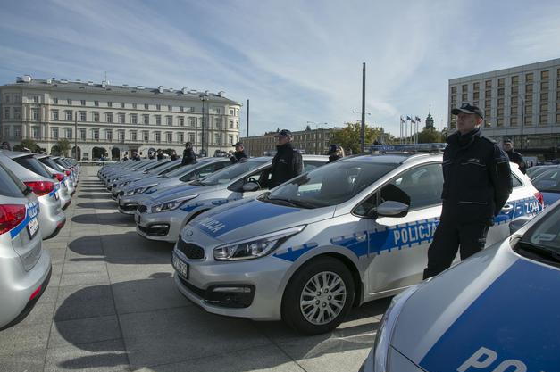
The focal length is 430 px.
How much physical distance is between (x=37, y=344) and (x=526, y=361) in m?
3.41

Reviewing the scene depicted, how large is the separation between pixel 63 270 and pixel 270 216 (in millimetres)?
3208

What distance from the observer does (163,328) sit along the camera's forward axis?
3702 millimetres

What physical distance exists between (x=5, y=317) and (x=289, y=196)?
265 cm

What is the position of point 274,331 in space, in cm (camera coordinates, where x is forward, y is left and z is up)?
(365, 5, -125)

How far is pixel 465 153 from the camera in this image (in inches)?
144

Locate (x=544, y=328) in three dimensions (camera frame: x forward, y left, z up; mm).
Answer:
(1526, -948, -513)

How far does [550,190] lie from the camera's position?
760 cm

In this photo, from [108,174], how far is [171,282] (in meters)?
17.2

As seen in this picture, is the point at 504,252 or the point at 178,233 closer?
the point at 504,252

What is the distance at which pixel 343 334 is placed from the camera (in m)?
3.60

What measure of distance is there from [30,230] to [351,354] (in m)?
2.70

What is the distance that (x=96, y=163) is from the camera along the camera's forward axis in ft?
218

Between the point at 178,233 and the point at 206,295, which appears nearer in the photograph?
the point at 206,295

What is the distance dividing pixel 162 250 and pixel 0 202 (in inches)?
147

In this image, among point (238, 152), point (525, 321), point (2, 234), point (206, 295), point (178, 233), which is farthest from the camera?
point (238, 152)

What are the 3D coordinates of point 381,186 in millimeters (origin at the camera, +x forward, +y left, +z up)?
(4003, -958, 0)

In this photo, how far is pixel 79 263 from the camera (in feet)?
19.0

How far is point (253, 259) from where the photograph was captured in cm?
337

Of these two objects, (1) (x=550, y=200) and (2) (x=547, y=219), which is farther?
(1) (x=550, y=200)

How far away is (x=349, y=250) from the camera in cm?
358

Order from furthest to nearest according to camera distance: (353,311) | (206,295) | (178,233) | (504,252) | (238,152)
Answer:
(238,152)
(178,233)
(353,311)
(206,295)
(504,252)

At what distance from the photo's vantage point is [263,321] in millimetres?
3711
